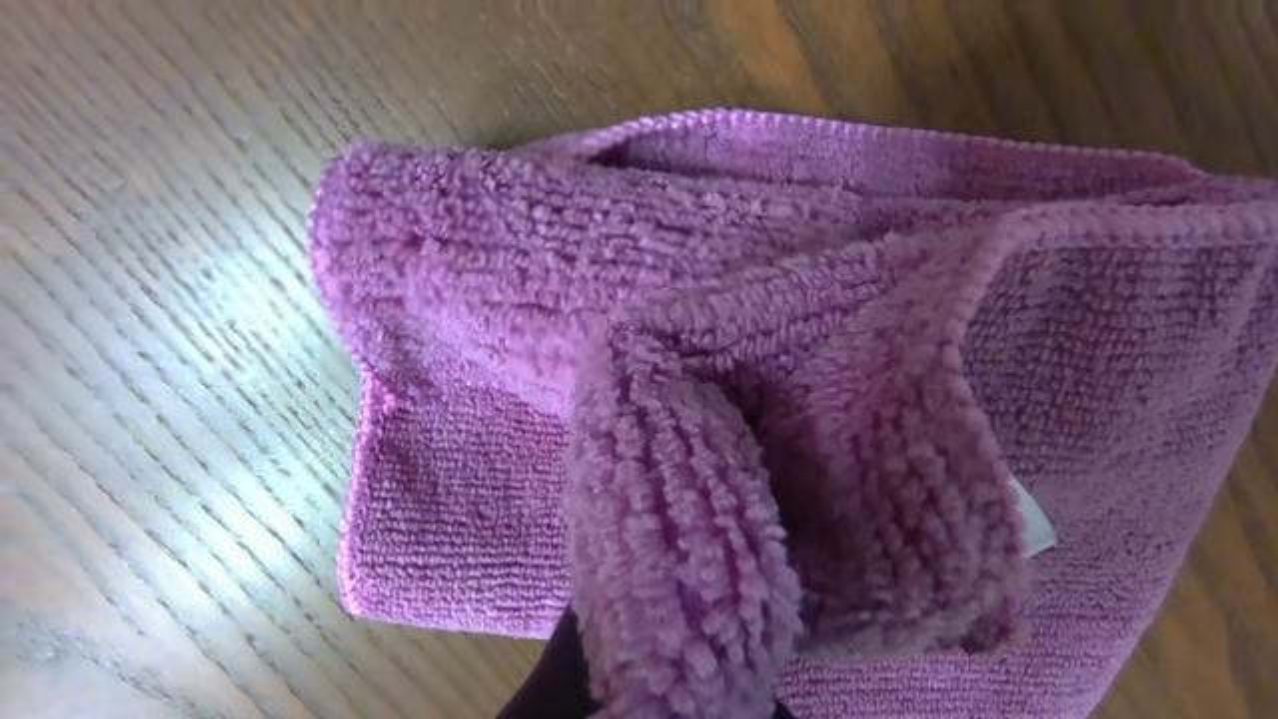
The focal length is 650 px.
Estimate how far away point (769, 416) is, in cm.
9.6
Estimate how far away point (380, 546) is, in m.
0.136
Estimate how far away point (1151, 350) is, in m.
0.125
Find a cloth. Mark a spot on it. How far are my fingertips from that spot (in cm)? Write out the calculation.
Where the fingertips would meet: pixel (631, 594), depth: about 9.5 cm
Cloth: pixel (729, 330), depth: about 9.6 cm
Forward = object depth - fingertip depth = 9.6 - 9.5 = 0.1 cm
Right of the fingertips: about 1.5 cm
Down from the fingertips: about -3.9 cm
Distance = sqrt(forward^2 + right^2 + down^2) = sqrt(0.1^2 + 1.5^2 + (-3.9)^2) = 4.2 cm
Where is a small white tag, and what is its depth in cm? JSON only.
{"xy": [1041, 536], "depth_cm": 13.8}
